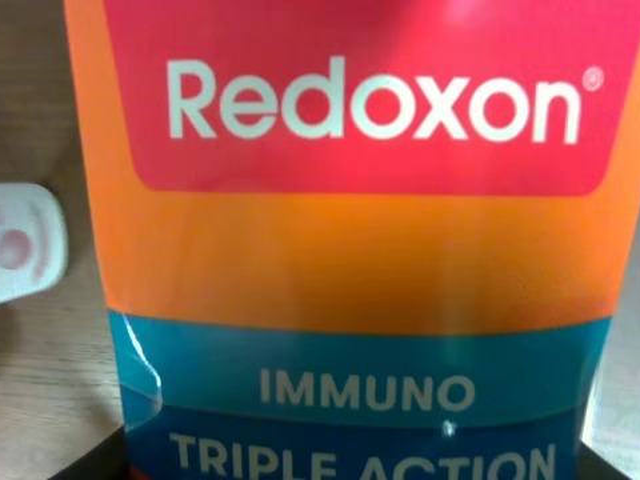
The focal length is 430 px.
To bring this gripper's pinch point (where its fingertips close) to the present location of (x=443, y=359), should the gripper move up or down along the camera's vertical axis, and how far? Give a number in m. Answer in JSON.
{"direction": "up", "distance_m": 0.019}

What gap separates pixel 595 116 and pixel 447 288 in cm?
2.7

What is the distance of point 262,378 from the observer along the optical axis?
59mm

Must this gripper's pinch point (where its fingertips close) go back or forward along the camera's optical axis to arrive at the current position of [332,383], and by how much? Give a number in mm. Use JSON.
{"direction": "back", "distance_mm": 37}

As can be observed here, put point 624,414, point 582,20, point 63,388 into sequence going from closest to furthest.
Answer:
point 582,20
point 624,414
point 63,388

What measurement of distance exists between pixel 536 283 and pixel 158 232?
0.05m

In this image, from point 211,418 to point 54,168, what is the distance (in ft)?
0.84

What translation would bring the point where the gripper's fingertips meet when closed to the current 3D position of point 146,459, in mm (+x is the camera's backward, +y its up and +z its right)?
(35, 4, -24)

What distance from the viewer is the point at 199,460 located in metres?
0.06

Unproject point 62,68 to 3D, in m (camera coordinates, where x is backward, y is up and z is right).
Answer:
(-0.250, 0.100, -0.150)

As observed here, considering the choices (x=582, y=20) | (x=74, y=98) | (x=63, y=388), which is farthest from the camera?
(x=63, y=388)

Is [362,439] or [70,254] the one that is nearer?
[362,439]

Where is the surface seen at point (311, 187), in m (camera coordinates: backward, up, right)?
(-0.054, 0.007, -0.001)

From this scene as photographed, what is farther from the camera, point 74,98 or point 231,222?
point 74,98

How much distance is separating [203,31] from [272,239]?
2.6 centimetres

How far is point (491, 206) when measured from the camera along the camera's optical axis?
0.05 m

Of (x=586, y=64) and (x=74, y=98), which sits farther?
(x=74, y=98)

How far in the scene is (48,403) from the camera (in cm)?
28.2

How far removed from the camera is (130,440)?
63mm

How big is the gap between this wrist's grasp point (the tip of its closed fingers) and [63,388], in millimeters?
255

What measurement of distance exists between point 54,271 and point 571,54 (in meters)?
0.28

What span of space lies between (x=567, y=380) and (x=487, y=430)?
0.01 m

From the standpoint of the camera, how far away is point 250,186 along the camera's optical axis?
5.4cm

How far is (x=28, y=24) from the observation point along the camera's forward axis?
251mm

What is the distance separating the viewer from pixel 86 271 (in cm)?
26.3

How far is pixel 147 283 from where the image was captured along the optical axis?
59mm

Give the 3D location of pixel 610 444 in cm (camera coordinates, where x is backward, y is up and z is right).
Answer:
(-20.3, -9.7, 13.8)
